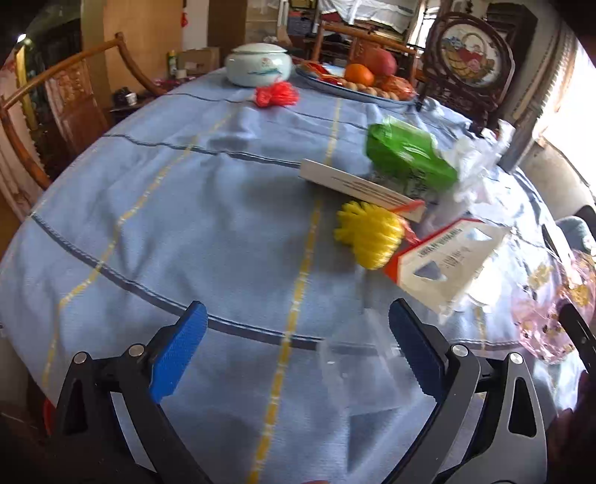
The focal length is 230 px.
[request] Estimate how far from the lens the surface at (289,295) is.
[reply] around 14.2 centimeters
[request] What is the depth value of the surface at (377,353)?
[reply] around 12.4 centimeters
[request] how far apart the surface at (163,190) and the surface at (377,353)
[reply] around 21.6 centimeters
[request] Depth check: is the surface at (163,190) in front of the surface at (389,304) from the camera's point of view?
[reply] no
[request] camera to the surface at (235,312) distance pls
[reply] around 13.0 centimeters
